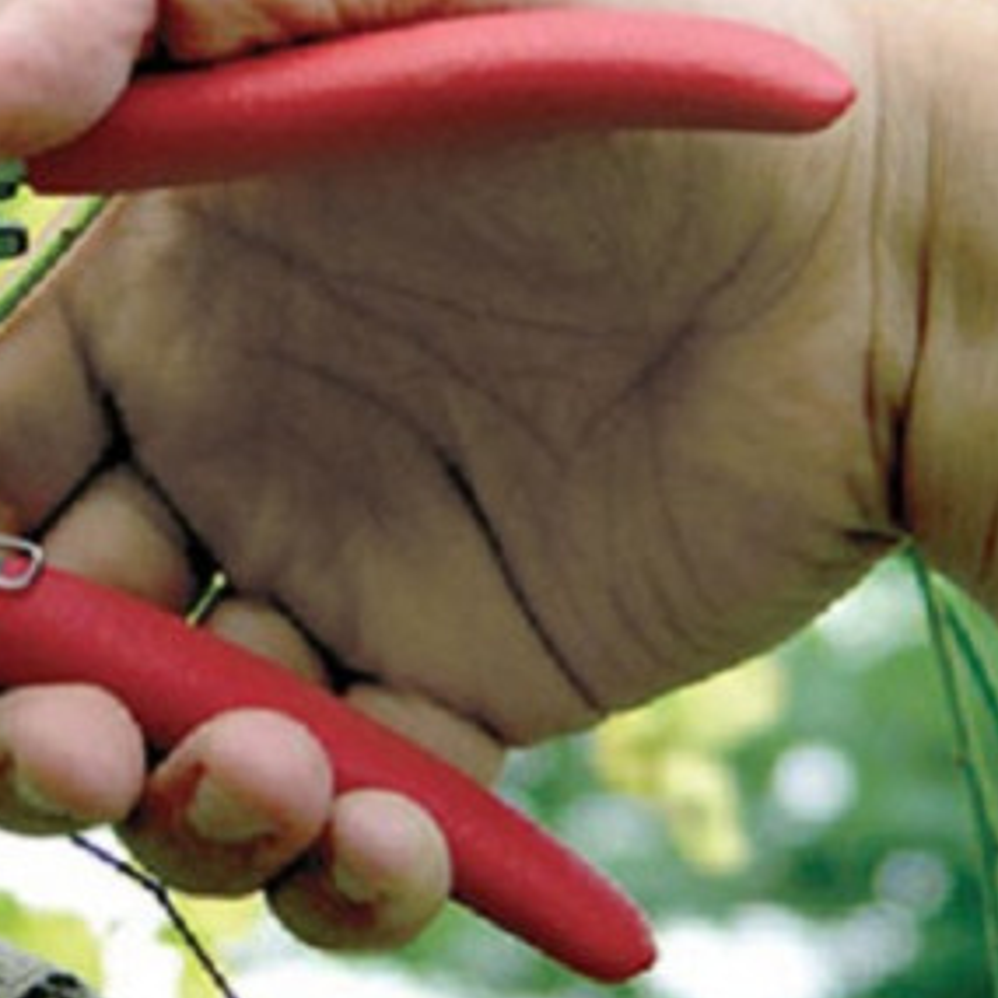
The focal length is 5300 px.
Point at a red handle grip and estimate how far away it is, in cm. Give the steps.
Location: (446, 92)
Endpoints: (26, 169), (824, 57)
Size in the image = √((824 - 26)² + (169 - 57)²) = 806 px
Physical size ≈ 8.2 cm
Depth = focal length × physical size / size in the image = 5300 × 8.2 / 806 = 53.9 cm
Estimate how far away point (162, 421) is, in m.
0.65
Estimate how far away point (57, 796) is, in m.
0.59
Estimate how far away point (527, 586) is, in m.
0.65
